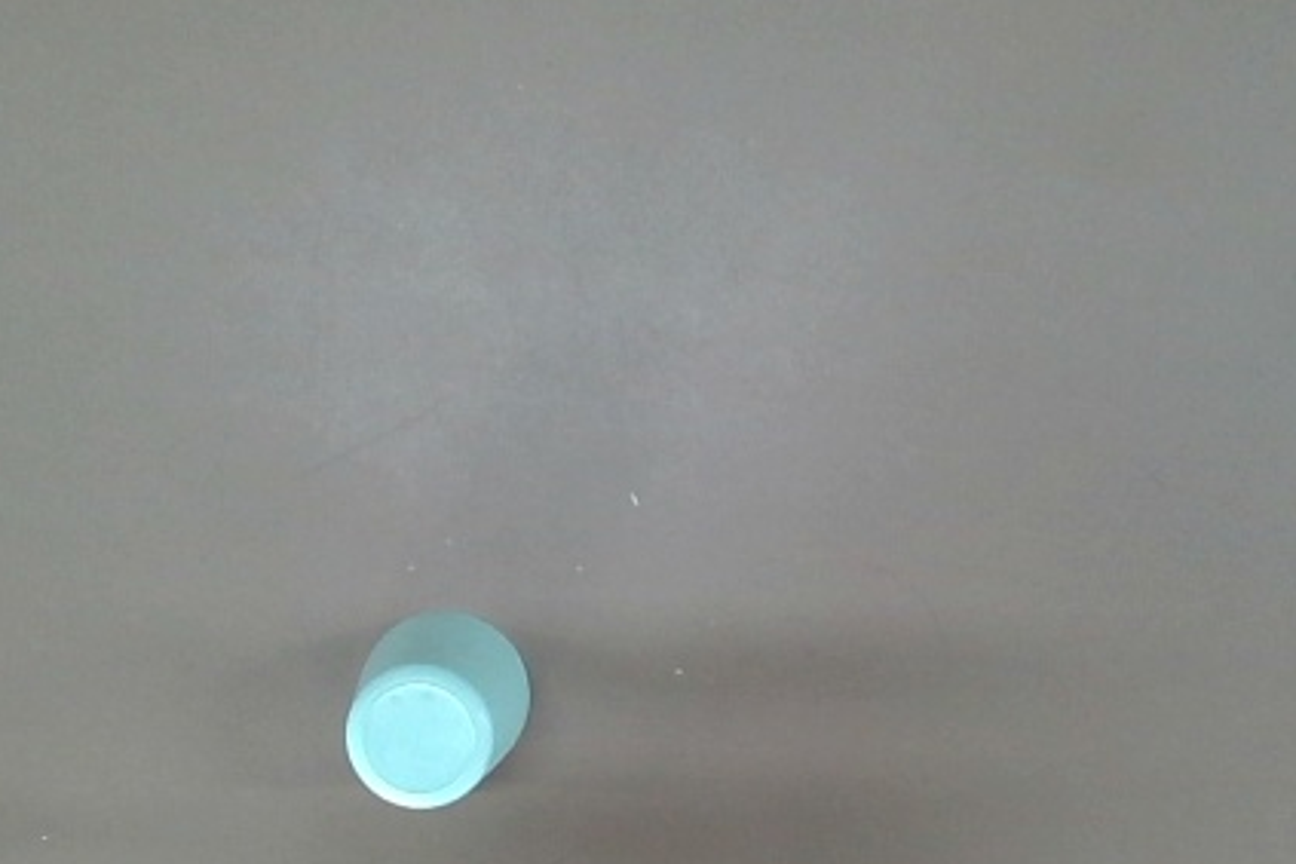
Query: Give me the width of the light blue cup, please. A rough figure will do.
Result: 64 millimeters.
Query: The light blue cup — depth? A rough figure will do.
Result: 450 millimeters.
